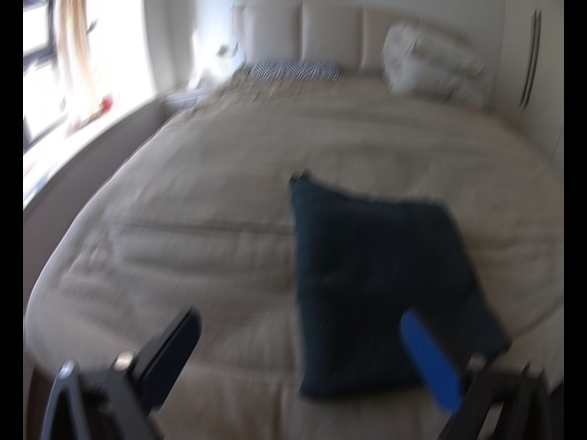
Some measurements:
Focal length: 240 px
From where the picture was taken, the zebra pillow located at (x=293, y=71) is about 54.1 inches away.
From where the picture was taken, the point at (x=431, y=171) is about 18.8 inches away.
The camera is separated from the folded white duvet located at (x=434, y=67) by 38.5 inches.
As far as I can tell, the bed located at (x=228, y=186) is 16.5 inches from the camera.
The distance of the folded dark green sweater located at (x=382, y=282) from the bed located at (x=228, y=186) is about 12.0 inches.
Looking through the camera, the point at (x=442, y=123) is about 30.5 inches away.
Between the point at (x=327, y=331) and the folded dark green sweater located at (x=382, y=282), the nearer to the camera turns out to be the point at (x=327, y=331).
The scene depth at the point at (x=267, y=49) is 57.7 inches.
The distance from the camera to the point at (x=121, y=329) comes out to 8.4 inches.
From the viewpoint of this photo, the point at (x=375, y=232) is 10.8 inches away.
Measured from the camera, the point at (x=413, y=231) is 10.9 inches away.
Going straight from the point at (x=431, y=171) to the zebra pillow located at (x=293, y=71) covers 50.6 inches.
